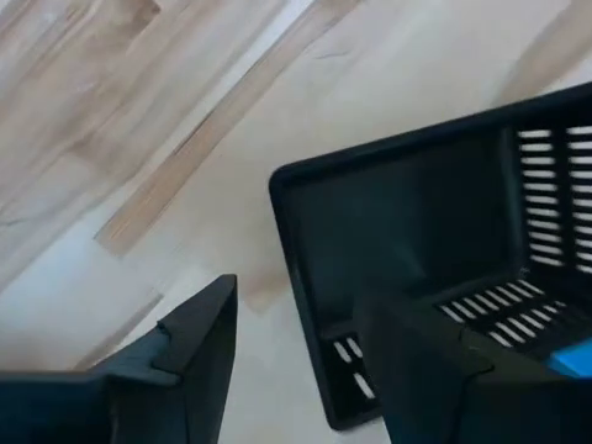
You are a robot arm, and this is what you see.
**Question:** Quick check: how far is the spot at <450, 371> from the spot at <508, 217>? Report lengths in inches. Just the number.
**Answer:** 7.7

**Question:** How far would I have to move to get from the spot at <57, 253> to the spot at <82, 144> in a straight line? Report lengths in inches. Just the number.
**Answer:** 2.1

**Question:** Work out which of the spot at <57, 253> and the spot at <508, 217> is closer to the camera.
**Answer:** spot at <57, 253>

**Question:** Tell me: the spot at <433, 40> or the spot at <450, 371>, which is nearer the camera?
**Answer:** spot at <450, 371>

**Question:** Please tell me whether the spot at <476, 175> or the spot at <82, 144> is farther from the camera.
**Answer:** spot at <476, 175>

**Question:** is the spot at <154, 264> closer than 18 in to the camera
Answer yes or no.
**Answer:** Yes

